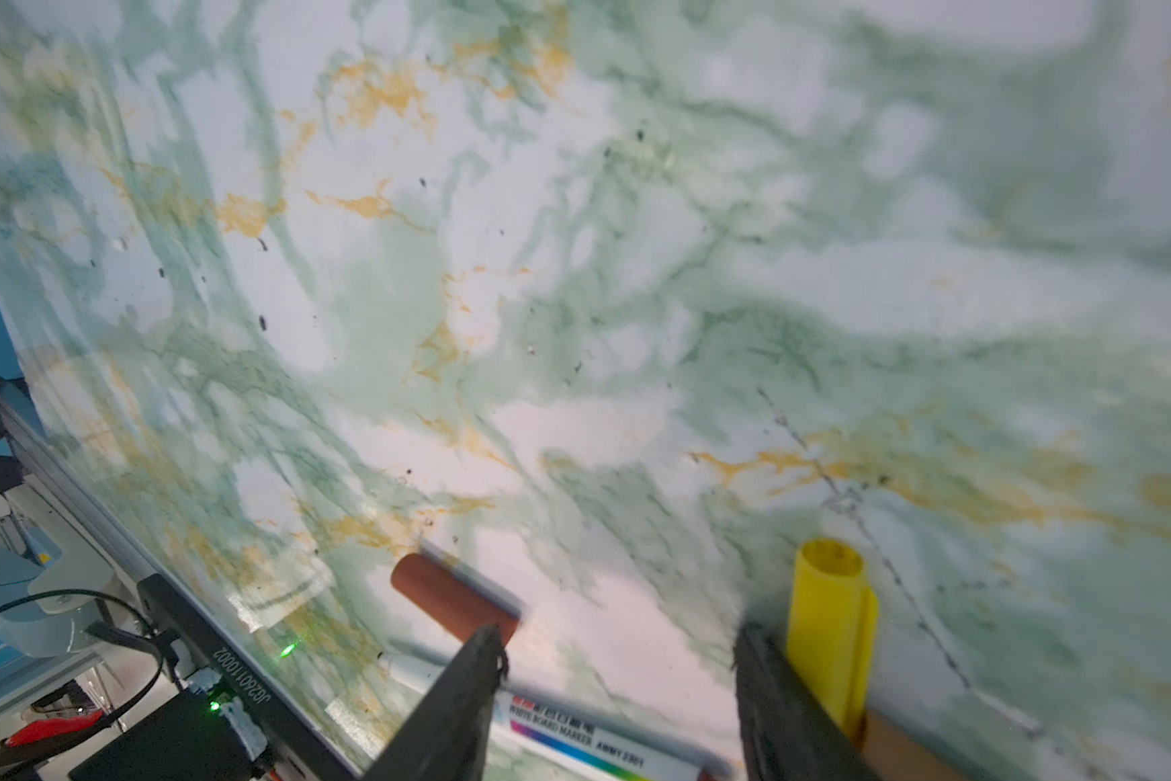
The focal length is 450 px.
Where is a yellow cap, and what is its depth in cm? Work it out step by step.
Position in the image: (830, 629)
Edges: (787, 635), (873, 645)
Apparent size = √((873 - 787)² + (645 - 635)²) = 87 px
Actual size ≈ 1.5 cm
Depth = focal length × actual size / apparent size = 450 × 1.5 / 87 = 7.8 cm
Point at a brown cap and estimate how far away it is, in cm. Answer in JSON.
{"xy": [452, 600], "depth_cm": 13.0}
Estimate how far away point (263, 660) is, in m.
0.25
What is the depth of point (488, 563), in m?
0.13
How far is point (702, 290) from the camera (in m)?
0.08
